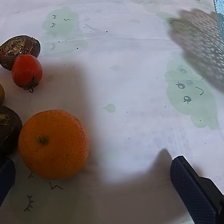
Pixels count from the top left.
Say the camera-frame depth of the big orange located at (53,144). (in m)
About 0.091 meters

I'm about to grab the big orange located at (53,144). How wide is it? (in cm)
About 3.8 centimeters

